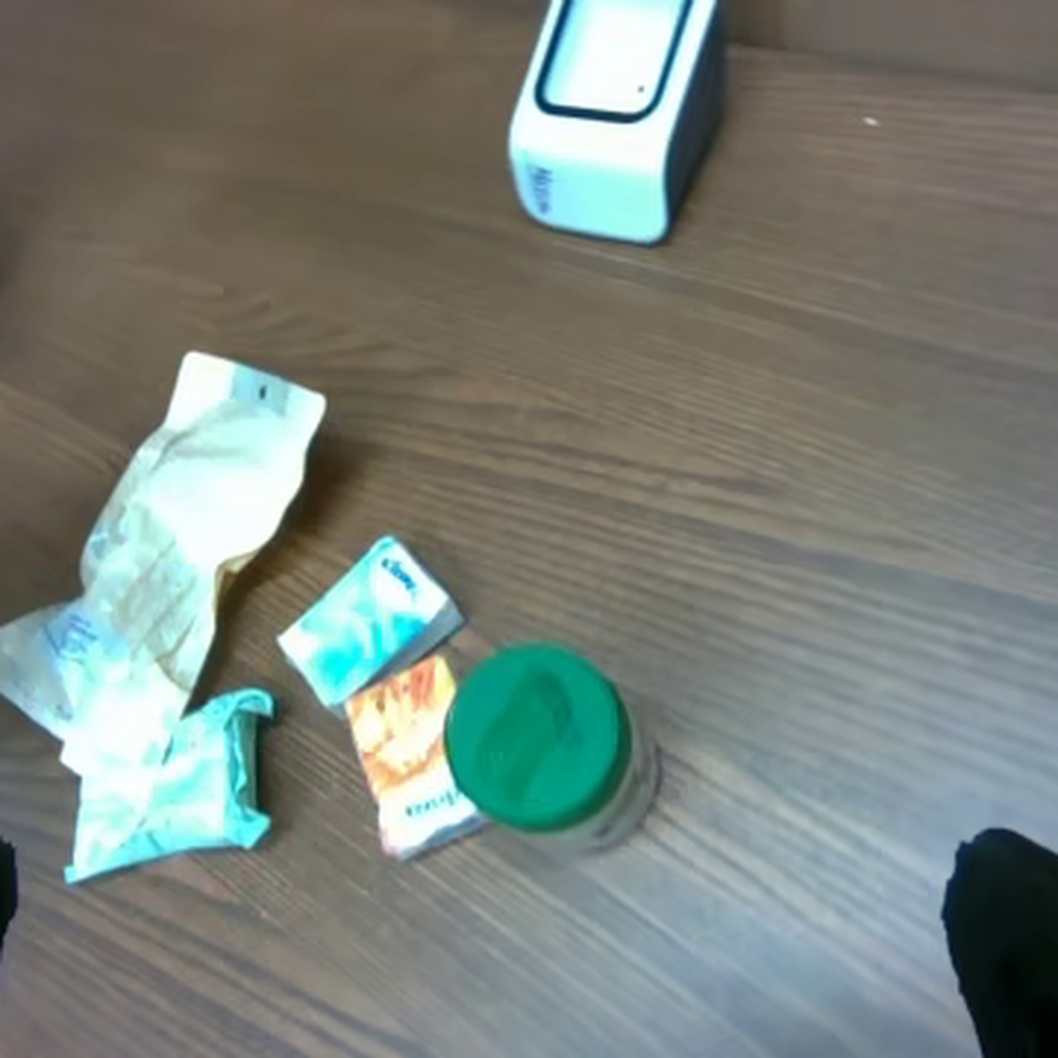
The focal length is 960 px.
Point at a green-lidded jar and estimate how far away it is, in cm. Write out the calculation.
Location: (548, 747)
Edge pixels: (486, 815), (613, 688)
Apparent size = √((613 − 486)² + (815 − 688)²) = 180 px
Physical size ≈ 6.3 cm
Depth = focal length × physical size ÷ apparent size = 960 × 6.3 ÷ 180 = 33.6 cm
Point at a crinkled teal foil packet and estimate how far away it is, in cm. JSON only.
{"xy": [163, 809], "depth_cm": 44.4}
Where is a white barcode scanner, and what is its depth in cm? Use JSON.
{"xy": [627, 77], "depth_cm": 47.8}
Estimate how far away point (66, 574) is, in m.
0.559
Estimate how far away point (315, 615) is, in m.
0.458
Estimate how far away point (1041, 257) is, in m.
0.445
